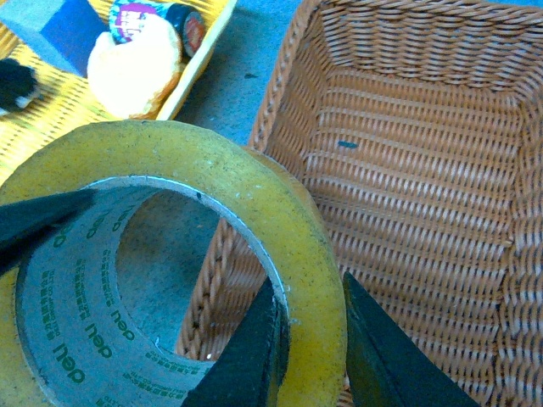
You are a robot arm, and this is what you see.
Which is the more faraway one, the tape at <212, 187> or the basket at <423, 170>? -> the basket
Camera-to-point at <201, 96> range? -> approx. 33.4 centimeters
Has the point at <482, 242> got more than 20 centimeters of space between it and the camera? -> yes
Is the point at <10, 111> more remote from the camera than the point at <189, 369>? -> yes
